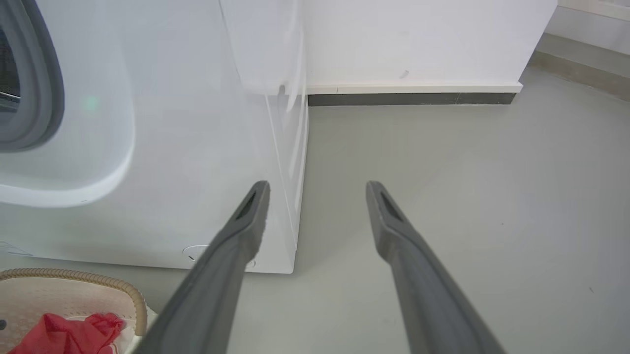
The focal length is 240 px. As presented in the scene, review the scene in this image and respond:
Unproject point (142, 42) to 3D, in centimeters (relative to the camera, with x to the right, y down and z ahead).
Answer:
(-10.7, -8.3, 14.8)

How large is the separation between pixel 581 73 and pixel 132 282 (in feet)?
5.294

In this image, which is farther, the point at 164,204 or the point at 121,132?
the point at 164,204

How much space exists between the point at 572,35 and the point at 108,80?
1699 mm

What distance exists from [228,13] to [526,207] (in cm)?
69.9

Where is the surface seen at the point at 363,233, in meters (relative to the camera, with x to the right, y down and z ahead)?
(0.109, 0.129, 0.527)

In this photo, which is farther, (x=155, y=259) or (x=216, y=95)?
(x=155, y=259)

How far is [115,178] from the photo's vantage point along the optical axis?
264mm

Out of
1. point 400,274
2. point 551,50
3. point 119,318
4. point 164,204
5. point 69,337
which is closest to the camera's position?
point 400,274

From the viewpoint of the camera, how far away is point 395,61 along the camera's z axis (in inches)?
29.16

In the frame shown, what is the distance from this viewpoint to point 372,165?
66.5 centimetres

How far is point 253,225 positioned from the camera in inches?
3.36

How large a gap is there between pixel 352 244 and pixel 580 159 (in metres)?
0.698

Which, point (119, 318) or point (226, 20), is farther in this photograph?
point (119, 318)

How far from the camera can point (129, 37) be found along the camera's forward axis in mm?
146

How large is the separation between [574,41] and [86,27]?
67.47 inches

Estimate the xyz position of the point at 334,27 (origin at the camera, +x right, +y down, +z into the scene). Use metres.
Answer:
(0.062, -0.420, 0.688)

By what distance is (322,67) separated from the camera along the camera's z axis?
30.67 inches

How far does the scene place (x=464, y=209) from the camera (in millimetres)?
553

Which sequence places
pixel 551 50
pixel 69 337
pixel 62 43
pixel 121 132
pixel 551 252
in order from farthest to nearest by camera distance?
1. pixel 551 50
2. pixel 551 252
3. pixel 69 337
4. pixel 121 132
5. pixel 62 43

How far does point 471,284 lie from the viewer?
440 millimetres

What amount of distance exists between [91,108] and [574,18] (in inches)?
67.06

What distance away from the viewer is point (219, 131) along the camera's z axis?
7.88 inches
